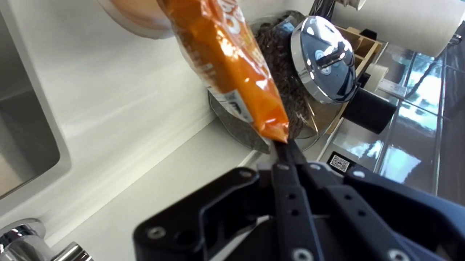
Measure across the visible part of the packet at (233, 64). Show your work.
True size ≈ 3.5 cm
Endpoints: (203, 80), (260, 51)
Apparent size = sqrt((260 - 203)^2 + (80 - 51)^2) = 64 px
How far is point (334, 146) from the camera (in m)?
0.558
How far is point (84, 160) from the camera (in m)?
0.292
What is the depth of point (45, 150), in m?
0.302
